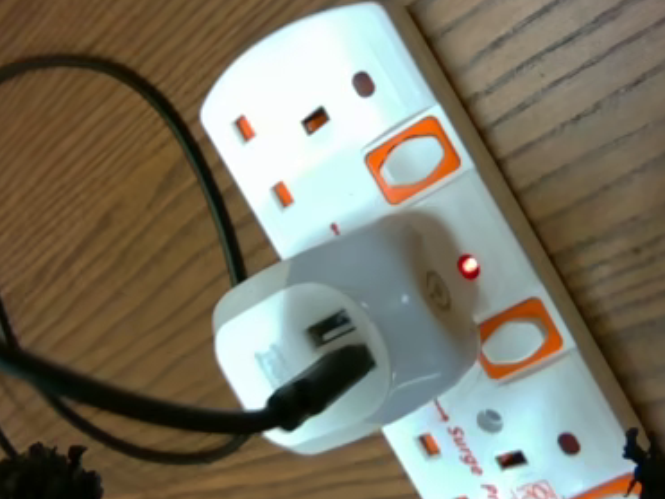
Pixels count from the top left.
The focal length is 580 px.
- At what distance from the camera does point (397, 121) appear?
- About 150 millimeters
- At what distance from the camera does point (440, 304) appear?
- About 130 millimeters
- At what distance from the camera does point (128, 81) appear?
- About 220 millimeters
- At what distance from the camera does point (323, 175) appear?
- About 163 millimeters
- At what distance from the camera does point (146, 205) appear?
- About 238 millimeters
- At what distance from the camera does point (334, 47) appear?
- About 152 millimeters
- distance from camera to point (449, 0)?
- About 159 millimeters
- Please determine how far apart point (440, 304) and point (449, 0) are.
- About 85 millimeters
